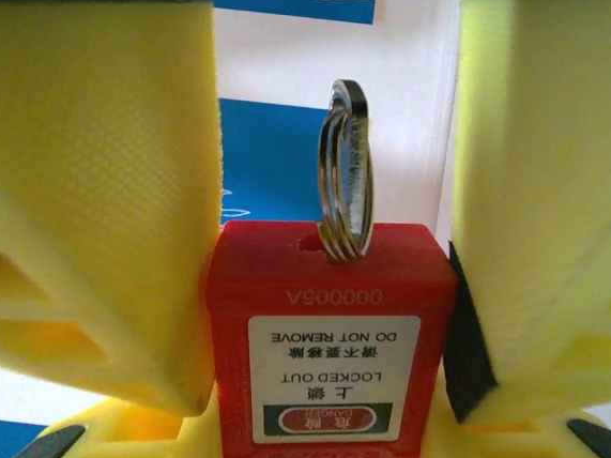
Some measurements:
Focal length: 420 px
The surface at (x=263, y=79) is less than 80 cm from camera, true? Reply YES or NO.
Answer:
YES
Compare the depth of the surface at (x=372, y=39) and the red padlock at pixel (x=329, y=338). Which is farther? Use a full sentence.
Answer:
Between the red padlock at pixel (x=329, y=338) and the surface at (x=372, y=39), the one that lies farther from the camera is the surface at (x=372, y=39).
Find out if the surface at (x=237, y=304) is farther than 10 cm from the camera
Reply YES or NO.
Answer:
NO
Give the depth of the surface at (x=311, y=375) relative to the camera. Use a full sentence.
Answer:
The distance from the camera to the surface at (x=311, y=375) is 6.8 cm.
